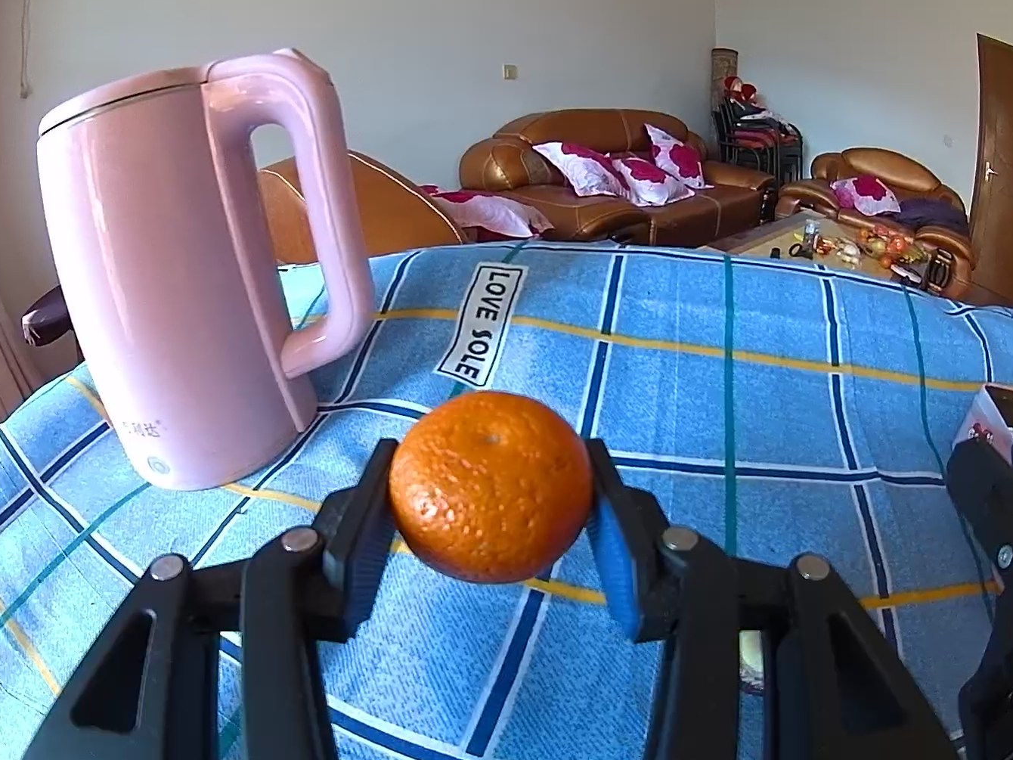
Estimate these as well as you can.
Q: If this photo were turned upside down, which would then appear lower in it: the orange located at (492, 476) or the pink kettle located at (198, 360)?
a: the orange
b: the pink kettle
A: b: the pink kettle
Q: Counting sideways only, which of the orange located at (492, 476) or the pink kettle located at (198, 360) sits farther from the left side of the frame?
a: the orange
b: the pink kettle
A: a: the orange
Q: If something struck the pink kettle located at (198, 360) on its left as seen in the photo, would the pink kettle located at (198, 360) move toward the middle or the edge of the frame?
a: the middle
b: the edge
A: a: the middle
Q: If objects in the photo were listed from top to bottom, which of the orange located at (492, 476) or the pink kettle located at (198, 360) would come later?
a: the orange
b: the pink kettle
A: a: the orange
